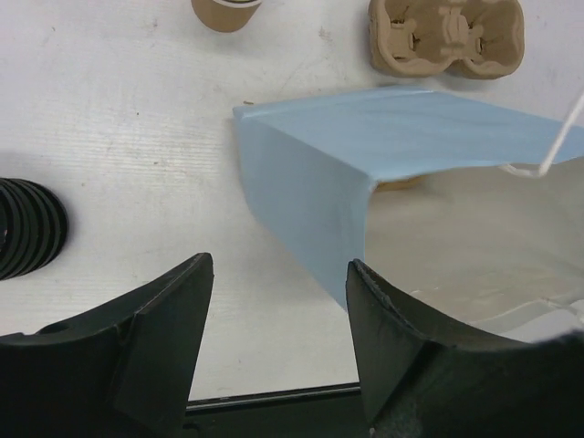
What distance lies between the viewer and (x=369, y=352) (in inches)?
4.12

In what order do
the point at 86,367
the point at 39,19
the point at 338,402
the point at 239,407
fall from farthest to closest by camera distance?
the point at 338,402, the point at 239,407, the point at 39,19, the point at 86,367

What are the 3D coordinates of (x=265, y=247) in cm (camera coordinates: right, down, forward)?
(-2.9, 2.9, 42.6)

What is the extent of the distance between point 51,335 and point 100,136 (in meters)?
0.353

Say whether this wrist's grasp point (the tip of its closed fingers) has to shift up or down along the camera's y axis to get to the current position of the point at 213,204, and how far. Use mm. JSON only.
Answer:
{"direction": "up", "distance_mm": 38}

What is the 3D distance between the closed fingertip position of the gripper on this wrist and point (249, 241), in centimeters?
27.4

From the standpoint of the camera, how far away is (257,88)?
41.2cm

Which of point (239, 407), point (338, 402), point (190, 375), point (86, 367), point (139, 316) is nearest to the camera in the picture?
point (86, 367)

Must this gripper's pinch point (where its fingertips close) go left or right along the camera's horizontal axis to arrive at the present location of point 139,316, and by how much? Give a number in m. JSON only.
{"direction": "left", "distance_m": 0.030}

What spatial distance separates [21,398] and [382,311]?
0.072 metres

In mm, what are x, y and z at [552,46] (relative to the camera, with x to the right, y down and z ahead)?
(401, -269, 542)

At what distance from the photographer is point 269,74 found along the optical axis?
1.362 feet

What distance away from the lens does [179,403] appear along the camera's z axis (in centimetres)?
11.0

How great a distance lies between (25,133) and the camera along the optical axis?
1.139 ft

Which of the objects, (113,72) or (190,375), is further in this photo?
(113,72)

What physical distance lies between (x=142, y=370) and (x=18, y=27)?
408mm

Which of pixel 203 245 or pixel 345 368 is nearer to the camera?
pixel 203 245

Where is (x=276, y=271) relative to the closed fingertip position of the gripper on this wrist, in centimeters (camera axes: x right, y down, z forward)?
(-1.2, 4.1, 28.2)

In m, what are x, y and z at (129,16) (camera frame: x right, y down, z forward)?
(-0.167, -0.214, 0.368)

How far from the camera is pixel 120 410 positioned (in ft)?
0.239

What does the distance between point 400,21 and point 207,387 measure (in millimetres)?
498

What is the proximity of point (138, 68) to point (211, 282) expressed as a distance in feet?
1.040

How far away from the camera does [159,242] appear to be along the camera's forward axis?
39.0 centimetres

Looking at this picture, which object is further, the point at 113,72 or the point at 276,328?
the point at 276,328

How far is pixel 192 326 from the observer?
0.399 ft

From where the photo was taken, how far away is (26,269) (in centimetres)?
30.5

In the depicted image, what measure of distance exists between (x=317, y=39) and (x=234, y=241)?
0.855ft
